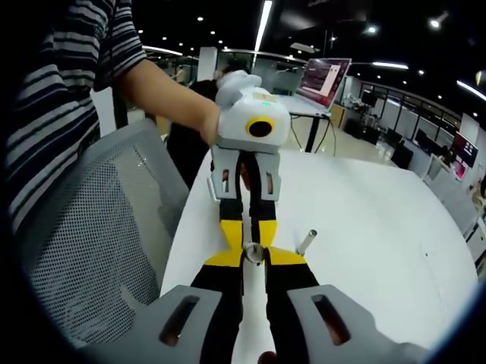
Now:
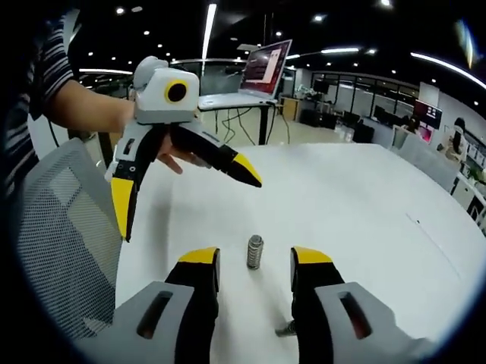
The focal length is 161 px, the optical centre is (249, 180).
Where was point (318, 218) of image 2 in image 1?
[348, 230]
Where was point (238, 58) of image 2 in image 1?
[291, 56]
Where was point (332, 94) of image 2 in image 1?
[379, 108]
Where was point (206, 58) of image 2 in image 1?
[259, 51]
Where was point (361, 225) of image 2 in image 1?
[380, 244]
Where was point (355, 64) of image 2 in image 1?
[404, 82]
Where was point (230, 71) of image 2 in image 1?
[281, 67]
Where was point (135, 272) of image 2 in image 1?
[192, 247]
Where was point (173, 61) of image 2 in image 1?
[225, 48]
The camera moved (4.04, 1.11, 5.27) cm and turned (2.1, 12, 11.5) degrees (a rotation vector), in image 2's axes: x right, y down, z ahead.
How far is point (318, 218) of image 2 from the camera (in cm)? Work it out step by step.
In image 1: (348, 230)
Lens distortion: too large to triangulate
Estimated depth ≈ 25.4 cm
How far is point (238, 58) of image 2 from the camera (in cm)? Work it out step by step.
In image 1: (291, 56)
Lens distortion: too large to triangulate
Estimated depth ≈ 429.9 cm
